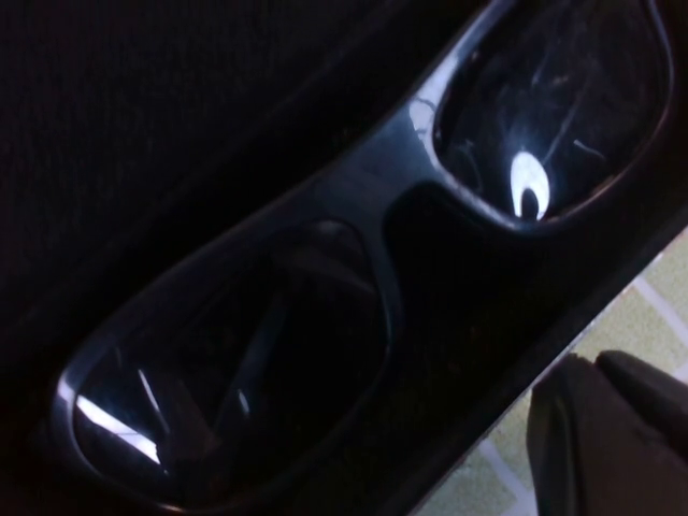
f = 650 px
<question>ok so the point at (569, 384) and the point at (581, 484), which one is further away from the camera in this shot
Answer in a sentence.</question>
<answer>From the camera's viewpoint, the farther of the point at (569, 384) and the point at (581, 484) is the point at (569, 384).</answer>
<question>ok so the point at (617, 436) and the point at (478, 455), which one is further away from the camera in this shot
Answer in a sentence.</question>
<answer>From the camera's viewpoint, the farther of the point at (617, 436) and the point at (478, 455) is the point at (478, 455).</answer>
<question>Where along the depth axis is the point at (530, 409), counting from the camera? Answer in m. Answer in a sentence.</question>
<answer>The depth of the point at (530, 409) is 0.116m.</answer>
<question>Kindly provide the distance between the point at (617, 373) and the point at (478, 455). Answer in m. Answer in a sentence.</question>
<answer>The distance of the point at (617, 373) from the point at (478, 455) is about 0.030m.</answer>
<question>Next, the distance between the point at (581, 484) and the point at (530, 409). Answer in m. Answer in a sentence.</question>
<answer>The Euclidean distance from the point at (581, 484) to the point at (530, 409) measures 0.042m.</answer>
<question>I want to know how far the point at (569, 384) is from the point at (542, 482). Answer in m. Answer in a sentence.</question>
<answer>The estimated distance from the point at (542, 482) to the point at (569, 384) is 0.019m.</answer>
